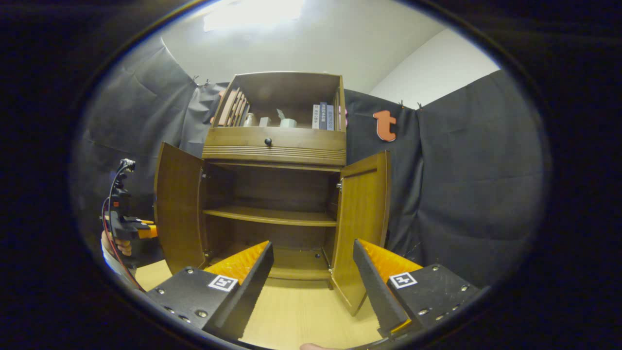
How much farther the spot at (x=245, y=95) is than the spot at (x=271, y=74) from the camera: 16.1 centimeters.
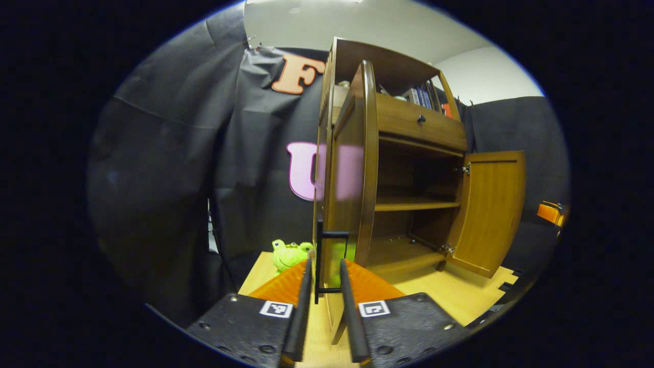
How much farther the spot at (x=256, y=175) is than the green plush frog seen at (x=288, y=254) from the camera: 15.7 centimeters.
